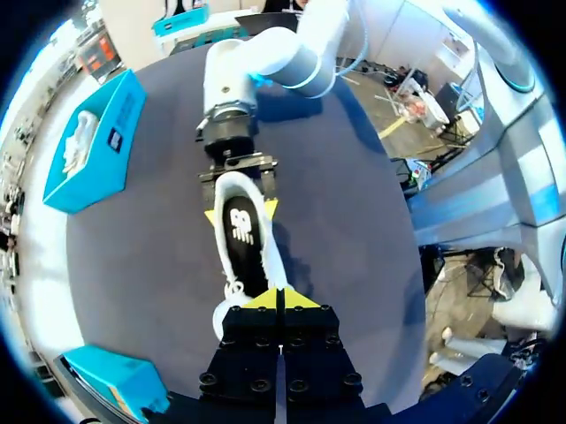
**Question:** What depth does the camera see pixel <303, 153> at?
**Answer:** 14.7 in

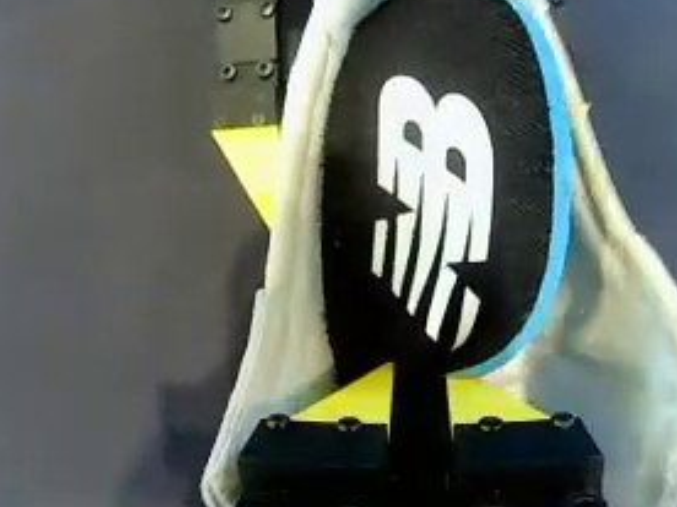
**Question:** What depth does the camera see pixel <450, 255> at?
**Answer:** 4.1 in

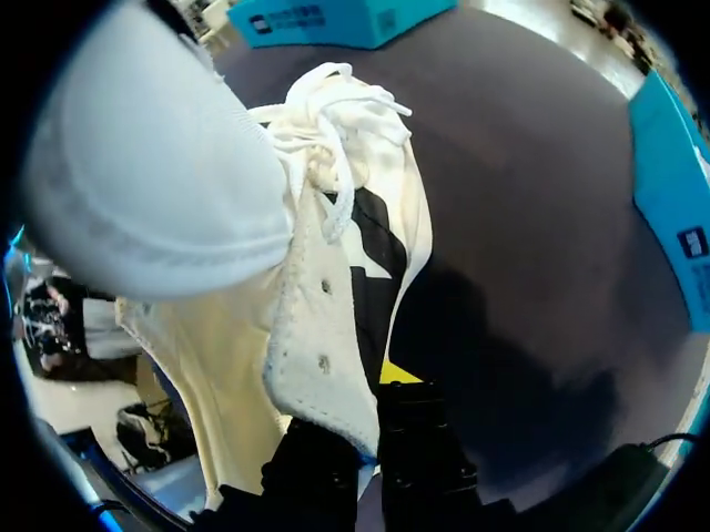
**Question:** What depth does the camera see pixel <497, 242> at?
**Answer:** 6.9 in

